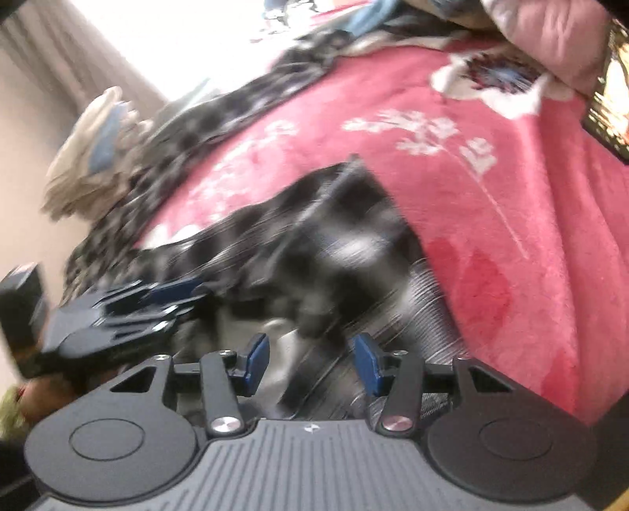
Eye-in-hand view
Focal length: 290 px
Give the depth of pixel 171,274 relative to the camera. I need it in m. 0.315 m
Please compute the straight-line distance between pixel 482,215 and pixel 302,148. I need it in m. 0.211 m
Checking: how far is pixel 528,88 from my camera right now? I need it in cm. 22.2 cm
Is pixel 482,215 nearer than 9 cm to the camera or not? Nope
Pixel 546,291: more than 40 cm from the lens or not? Nope
